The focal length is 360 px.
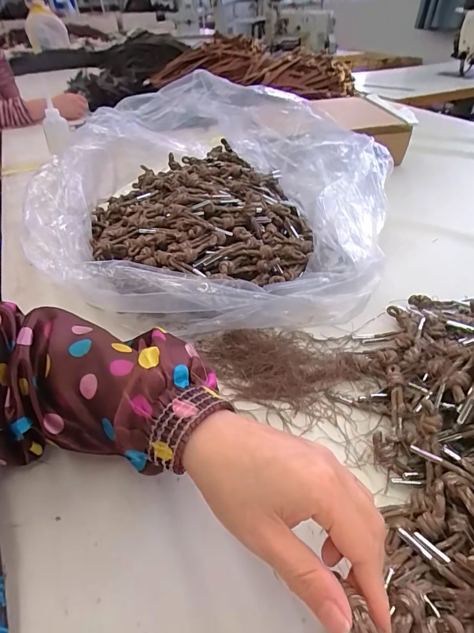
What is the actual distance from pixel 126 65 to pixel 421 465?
240.8cm

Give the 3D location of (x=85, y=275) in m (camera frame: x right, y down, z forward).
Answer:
(-0.163, -0.044, 0.390)

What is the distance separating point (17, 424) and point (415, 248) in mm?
584

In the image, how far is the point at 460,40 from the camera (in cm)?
152.5

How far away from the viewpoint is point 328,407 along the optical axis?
1.159 feet

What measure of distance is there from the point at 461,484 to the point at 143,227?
436mm

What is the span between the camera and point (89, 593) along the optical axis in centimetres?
24.8

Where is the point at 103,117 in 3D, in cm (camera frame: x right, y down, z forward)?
(-21.3, -31.8, 58.1)

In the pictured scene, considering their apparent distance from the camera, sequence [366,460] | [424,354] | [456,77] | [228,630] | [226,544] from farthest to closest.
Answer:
[456,77] > [424,354] > [366,460] > [226,544] > [228,630]

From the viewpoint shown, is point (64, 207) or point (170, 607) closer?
point (170, 607)

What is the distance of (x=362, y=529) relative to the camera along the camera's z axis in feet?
0.602

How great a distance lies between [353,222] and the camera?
15.32 inches

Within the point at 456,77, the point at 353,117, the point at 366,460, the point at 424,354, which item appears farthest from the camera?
the point at 456,77

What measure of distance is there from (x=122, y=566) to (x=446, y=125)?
1.331 m

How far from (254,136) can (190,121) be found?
0.395 ft

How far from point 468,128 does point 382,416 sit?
43.25 inches

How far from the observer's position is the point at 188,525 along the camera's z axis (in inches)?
11.00

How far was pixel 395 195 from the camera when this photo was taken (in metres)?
0.769

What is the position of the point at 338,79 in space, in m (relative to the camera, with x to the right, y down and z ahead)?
(0.353, -0.827, 1.268)

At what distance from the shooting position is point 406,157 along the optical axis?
0.831 meters

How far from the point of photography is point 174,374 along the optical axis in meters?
0.236

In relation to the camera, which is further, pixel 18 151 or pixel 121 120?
pixel 18 151

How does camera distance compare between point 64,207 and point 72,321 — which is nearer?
point 72,321
